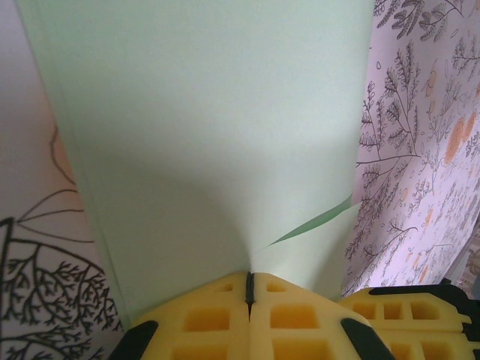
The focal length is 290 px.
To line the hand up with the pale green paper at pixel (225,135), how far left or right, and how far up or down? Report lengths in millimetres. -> left 6 millimeters and up 51 millimeters
